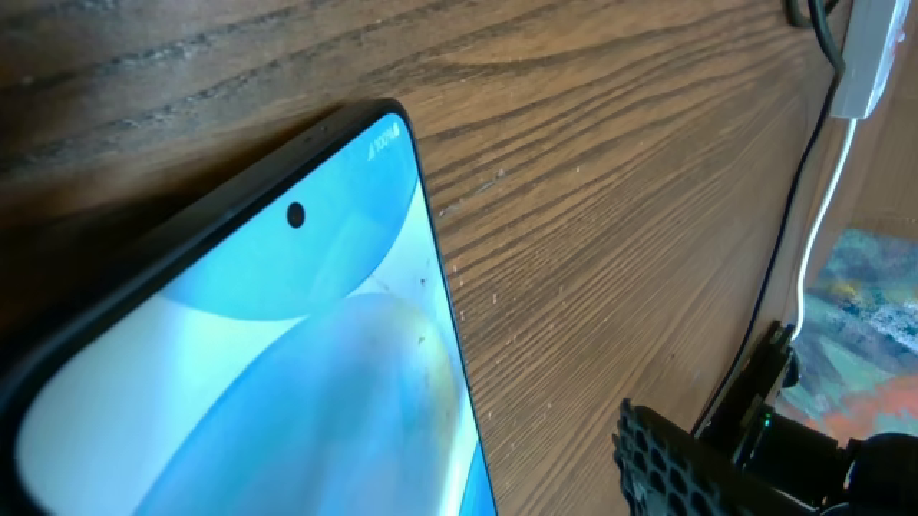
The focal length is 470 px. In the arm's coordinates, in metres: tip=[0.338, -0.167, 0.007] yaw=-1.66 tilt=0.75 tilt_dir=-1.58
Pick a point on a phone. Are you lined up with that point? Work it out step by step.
Phone: at (240, 386)
Spot straight below the gripper: (409, 386)
Offset right in the image ≈ -0.036 m
Offset up in the image ≈ 0.024 m
Image right, in the arm's axes = (cos(yaw), sin(yaw)) = (cos(-1.66), sin(-1.66)) = (-0.089, -0.996)
Image up, in the arm's axes = (-sin(yaw), cos(yaw)) = (0.996, -0.089)
Move = offset right × image right + offset up × image up = -0.036 × (-0.089, -0.996) + 0.024 × (0.996, -0.089) = (0.027, 0.034) m
Goal = tip + move = (0.338, -0.167) + (0.027, 0.034) = (0.365, -0.133) m
Distance to move = √(0.027² + 0.034²) = 0.043 m
Lined up (within 0.02 m)? 0.043 ≥ 0.02, so no
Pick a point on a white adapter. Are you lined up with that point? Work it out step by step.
White adapter: at (875, 36)
Spot straight below the gripper: (409, 386)
Offset right in the image ≈ 0.431 m
Offset up in the image ≈ 0.088 m
Image right, in the arm's axes = (cos(yaw), sin(yaw)) = (cos(-1.66), sin(-1.66)) = (-0.089, -0.996)
Image up, in the arm's axes = (-sin(yaw), cos(yaw)) = (0.996, -0.089)
Move = offset right × image right + offset up × image up = 0.431 × (-0.089, -0.996) + 0.088 × (0.996, -0.089) = (0.049, -0.437) m
Goal = tip + move = (0.338, -0.167) + (0.049, -0.437) = (0.387, -0.604) m
Distance to move = √(0.049² + (-0.437)²) = 0.440 m
Lined up (within 0.02 m)? 0.440 ≥ 0.02, so no
